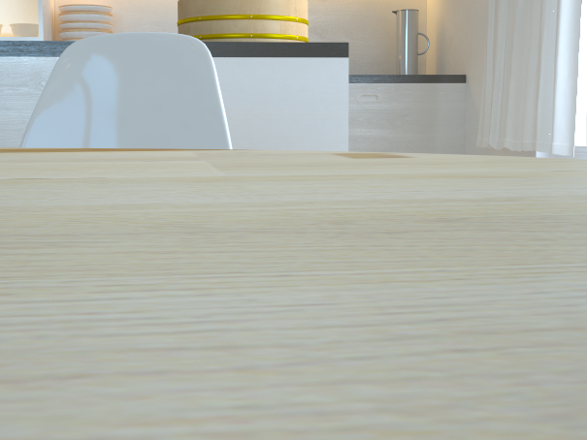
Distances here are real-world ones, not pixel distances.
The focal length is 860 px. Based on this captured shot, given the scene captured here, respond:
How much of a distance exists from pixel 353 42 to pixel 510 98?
1486 mm

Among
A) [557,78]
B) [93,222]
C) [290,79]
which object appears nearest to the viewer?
[93,222]

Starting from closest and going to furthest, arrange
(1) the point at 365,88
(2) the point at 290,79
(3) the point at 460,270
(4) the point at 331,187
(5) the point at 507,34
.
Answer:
(3) the point at 460,270, (4) the point at 331,187, (2) the point at 290,79, (5) the point at 507,34, (1) the point at 365,88

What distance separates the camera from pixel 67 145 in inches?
55.0

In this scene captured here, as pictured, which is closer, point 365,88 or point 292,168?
point 292,168

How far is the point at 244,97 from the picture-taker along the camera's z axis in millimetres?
2210

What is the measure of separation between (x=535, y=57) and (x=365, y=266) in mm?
3210

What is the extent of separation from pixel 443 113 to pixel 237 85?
217cm

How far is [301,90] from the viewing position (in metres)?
2.23

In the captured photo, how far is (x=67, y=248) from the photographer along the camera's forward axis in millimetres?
229

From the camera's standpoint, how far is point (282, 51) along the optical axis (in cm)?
221

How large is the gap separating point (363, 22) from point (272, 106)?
259 centimetres

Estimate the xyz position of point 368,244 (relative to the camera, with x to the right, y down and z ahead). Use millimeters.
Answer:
(20, 7, 236)

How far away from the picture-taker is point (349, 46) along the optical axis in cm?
466

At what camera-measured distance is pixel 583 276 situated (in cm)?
19

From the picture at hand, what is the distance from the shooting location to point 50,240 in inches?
9.6

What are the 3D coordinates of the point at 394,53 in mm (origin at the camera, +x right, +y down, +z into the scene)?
(553, -913, 4708)

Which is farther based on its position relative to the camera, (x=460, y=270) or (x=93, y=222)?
(x=93, y=222)

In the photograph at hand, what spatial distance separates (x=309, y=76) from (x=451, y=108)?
2092mm

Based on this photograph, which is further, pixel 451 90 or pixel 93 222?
pixel 451 90

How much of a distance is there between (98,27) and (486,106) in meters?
1.90

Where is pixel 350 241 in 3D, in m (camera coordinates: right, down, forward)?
(0.02, 0.01, 0.24)

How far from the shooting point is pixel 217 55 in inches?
86.0
